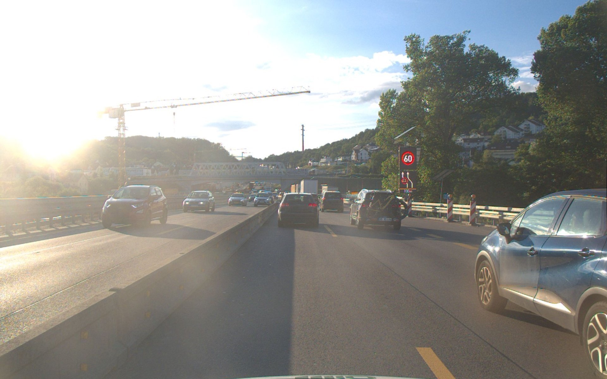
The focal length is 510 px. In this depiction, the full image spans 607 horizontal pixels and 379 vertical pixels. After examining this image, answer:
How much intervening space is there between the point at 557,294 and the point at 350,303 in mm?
2770

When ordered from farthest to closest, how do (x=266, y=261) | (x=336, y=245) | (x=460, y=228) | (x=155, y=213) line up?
(x=460, y=228), (x=155, y=213), (x=336, y=245), (x=266, y=261)

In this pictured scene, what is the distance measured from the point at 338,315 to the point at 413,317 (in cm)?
93

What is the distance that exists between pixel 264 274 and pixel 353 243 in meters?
6.06

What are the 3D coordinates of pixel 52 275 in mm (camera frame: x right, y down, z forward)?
(-4401, 1459, 8782)

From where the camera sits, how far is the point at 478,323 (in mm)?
6022

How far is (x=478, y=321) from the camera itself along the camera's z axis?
607cm

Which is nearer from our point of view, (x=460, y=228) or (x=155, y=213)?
(x=155, y=213)

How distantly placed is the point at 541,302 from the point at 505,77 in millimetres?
76296

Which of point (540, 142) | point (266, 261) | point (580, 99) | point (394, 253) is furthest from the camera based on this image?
point (540, 142)

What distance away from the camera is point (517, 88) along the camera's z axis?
6577 centimetres

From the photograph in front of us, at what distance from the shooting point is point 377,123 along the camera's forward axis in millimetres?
78374

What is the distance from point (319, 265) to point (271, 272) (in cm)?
126

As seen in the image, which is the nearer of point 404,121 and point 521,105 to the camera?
point 521,105

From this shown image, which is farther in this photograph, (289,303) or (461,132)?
(461,132)

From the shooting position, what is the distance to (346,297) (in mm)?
7347

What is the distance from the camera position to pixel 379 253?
41.1 ft

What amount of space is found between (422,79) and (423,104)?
10583 mm

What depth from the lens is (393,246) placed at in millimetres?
14361

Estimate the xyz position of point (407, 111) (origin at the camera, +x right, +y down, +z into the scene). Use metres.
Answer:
(14.77, -10.72, 76.42)

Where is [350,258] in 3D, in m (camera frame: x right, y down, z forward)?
(0.96, 1.57, 11.62)

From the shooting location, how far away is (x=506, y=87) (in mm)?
66730

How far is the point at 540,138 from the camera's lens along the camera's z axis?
67.3 m
